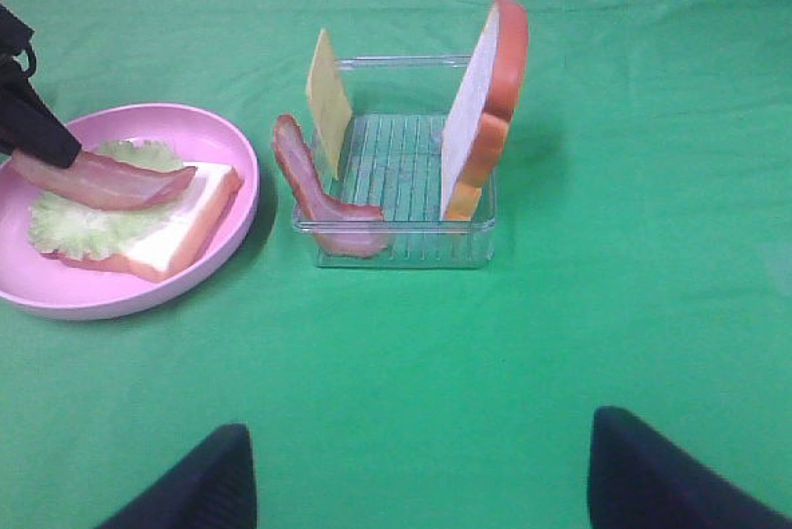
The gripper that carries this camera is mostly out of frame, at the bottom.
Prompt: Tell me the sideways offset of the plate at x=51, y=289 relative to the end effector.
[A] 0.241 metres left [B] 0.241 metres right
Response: [A]

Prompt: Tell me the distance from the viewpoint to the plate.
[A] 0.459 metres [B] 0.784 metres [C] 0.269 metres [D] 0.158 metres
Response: [A]

